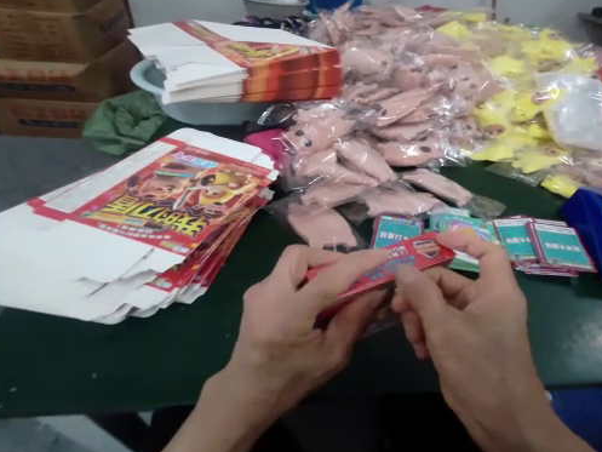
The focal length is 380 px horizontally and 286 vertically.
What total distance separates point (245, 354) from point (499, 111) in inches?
24.26

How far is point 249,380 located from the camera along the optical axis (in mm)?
242

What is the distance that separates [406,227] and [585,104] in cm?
47.2

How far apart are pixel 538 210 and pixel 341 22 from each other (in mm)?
763

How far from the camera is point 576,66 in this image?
2.131 feet

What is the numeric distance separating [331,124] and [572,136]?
410 mm

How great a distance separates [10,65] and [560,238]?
1.946 meters

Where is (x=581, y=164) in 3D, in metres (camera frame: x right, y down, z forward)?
(0.462, -0.127, 0.559)

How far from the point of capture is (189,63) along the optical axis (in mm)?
515

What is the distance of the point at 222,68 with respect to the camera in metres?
0.493

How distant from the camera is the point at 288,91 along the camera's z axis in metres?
0.533

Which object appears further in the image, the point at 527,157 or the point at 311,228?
the point at 527,157

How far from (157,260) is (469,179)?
1.579 feet

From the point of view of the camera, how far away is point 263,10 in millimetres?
1096

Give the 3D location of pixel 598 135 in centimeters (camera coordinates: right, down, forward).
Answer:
(48.4, -18.7, 53.3)

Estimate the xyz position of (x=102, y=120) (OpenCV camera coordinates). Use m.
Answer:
(-0.730, -0.530, 1.472)

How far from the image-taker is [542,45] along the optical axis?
0.720 meters

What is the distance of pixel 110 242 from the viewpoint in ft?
1.090

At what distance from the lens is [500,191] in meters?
0.579
